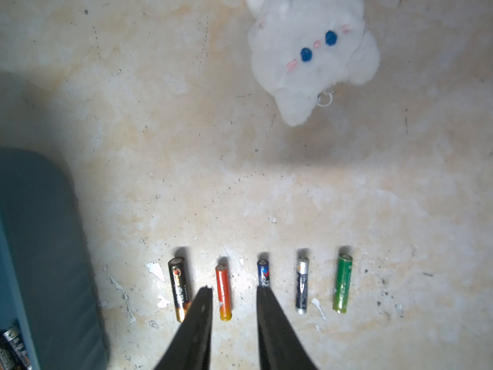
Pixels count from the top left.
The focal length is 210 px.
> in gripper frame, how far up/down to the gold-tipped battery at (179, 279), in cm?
5.5 cm down
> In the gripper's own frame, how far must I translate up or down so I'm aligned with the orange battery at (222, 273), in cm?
5.1 cm down
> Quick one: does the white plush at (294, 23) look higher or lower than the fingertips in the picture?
Higher
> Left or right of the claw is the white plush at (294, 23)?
Right
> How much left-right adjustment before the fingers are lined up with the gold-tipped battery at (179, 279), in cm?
4.2 cm to the left
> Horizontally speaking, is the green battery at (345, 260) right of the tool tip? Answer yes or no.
Yes
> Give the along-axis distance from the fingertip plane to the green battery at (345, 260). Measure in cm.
5.7 cm
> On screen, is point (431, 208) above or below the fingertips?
Above
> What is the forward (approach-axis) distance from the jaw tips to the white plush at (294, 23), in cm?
8.1 cm
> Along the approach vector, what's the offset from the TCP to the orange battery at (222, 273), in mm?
60 mm
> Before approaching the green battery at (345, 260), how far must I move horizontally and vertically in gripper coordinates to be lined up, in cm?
8.8 cm to the right, then 3.4 cm down
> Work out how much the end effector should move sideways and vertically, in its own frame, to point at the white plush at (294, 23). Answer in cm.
3.4 cm to the right, then 11.0 cm up
